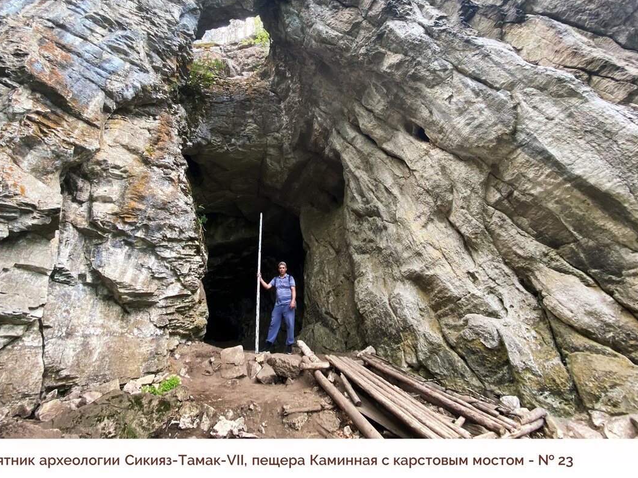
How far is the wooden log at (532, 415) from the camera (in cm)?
491.0
